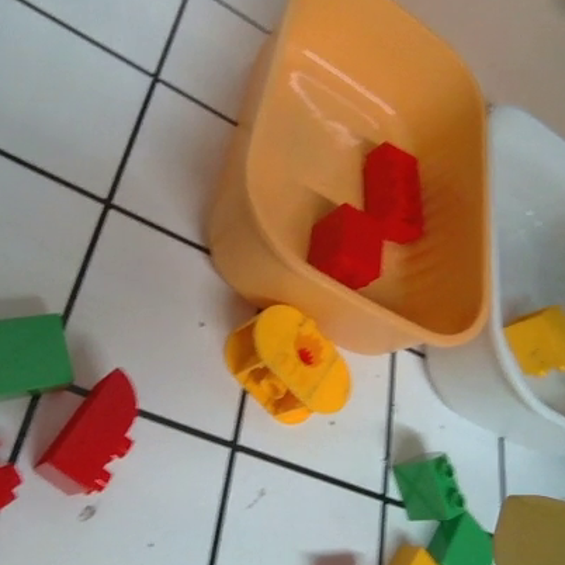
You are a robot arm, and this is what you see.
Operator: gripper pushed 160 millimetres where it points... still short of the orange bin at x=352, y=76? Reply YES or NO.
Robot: YES
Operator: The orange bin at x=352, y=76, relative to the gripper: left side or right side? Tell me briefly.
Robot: To center on the orange bin at x=352, y=76, the arm must translate right.
